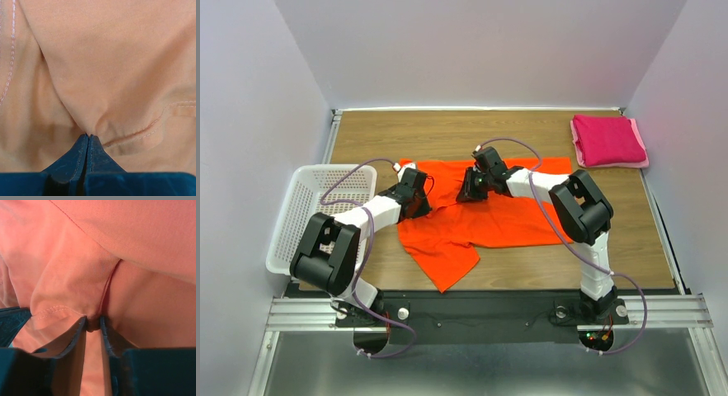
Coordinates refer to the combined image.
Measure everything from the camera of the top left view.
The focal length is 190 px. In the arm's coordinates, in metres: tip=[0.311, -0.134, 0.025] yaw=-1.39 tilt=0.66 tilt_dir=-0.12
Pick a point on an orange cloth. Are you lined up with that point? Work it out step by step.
Orange cloth: pixel (134, 57)
Where the gripper would land if it went straight down: (88, 137)
Error right in the image ≈ 0.036 m
Error up in the image ≈ 0.062 m
Image right, in the arm's axes = (cos(yaw), sin(yaw)) = (cos(-1.39), sin(-1.39)) = (0.180, -0.984)
Image up, in the arm's axes = (-sin(yaw), cos(yaw)) = (0.984, 0.180)
Move = error right × image right + error up × image up = 0.036 × (0.180, -0.984) + 0.062 × (0.984, 0.180) = (0.067, -0.024) m
Target = tip + move = (0.311, -0.134) + (0.067, -0.024) = (0.378, -0.158) m
Length of the move = √(0.067² + (-0.024)²) = 0.071 m
Lined up (within 0.02 m)? 0.071 ≥ 0.02, so no
